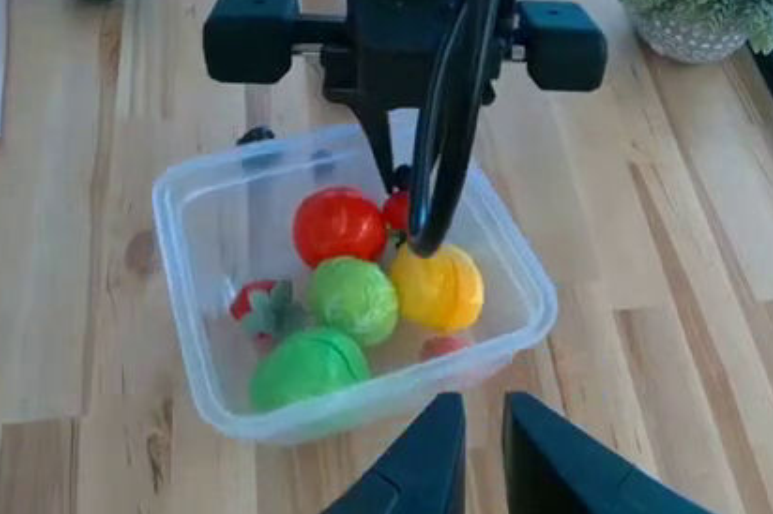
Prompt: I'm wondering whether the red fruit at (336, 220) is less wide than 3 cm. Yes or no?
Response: no

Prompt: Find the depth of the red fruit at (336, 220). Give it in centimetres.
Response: 34.9 cm

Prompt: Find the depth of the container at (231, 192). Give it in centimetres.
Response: 40.0 cm

